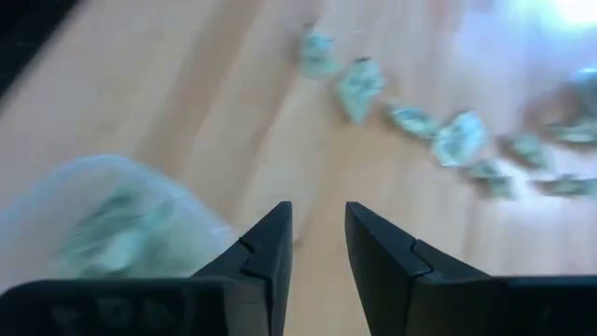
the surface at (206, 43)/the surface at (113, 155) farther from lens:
surface at (206, 43)
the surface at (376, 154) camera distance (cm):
24
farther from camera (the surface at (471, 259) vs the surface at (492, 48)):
surface at (492, 48)
